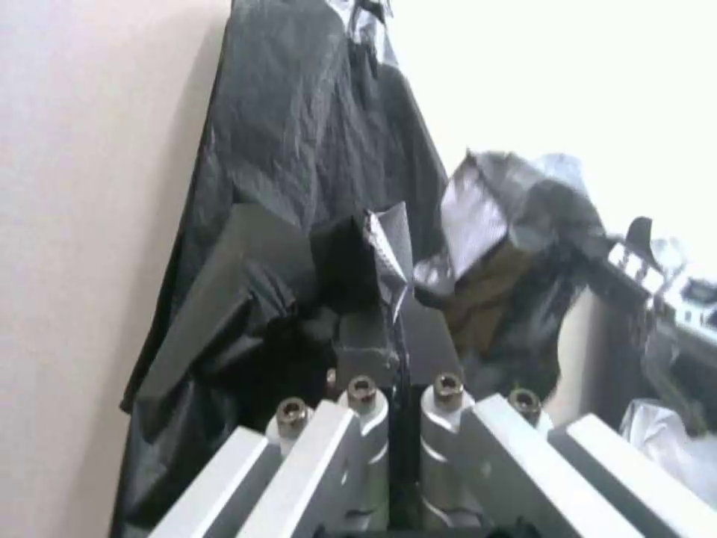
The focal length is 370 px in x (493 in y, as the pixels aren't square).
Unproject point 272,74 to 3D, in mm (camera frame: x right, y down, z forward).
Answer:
(-71, -124, 304)

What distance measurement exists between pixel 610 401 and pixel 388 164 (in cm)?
49.4

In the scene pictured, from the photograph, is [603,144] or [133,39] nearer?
[133,39]

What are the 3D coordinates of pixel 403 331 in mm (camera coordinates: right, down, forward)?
(16, 16, 127)

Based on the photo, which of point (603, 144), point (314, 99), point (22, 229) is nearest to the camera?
point (22, 229)

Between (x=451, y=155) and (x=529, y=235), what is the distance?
27.0 cm

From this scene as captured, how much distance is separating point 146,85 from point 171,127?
29mm

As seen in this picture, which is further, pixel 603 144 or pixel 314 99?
pixel 603 144

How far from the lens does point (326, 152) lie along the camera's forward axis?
36.2 cm

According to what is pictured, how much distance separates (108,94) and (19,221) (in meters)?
0.092

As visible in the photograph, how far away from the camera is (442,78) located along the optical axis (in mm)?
470

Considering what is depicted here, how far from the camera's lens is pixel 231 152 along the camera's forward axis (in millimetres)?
285

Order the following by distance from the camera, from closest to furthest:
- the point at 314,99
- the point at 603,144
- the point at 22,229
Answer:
the point at 22,229 < the point at 314,99 < the point at 603,144

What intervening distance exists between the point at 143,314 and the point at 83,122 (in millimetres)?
119

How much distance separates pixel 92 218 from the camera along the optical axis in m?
0.277

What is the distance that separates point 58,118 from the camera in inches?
10.24

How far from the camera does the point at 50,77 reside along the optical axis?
256 millimetres

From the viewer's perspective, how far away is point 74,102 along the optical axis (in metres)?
0.265

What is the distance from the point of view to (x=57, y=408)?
27.0cm

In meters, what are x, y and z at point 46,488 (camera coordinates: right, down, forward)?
(-0.234, 0.122, 0.270)

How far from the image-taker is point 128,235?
29.3 centimetres

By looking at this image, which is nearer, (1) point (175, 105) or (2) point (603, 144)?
(1) point (175, 105)

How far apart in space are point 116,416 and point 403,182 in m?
0.327
